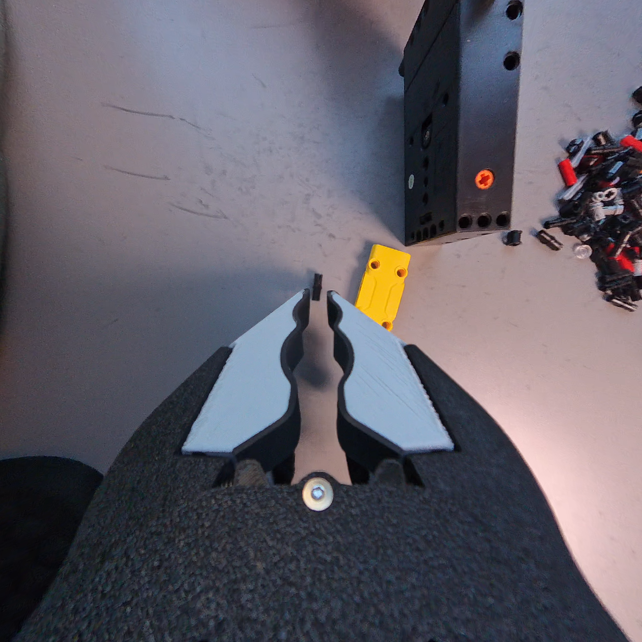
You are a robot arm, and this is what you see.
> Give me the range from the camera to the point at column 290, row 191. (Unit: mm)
163 millimetres
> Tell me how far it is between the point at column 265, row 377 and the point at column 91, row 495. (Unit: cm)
14 centimetres
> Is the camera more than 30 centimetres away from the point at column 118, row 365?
no
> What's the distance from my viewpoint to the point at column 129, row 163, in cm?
16 centimetres
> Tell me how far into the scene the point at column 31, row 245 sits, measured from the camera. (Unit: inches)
6 inches
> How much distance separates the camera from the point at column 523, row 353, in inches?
7 inches
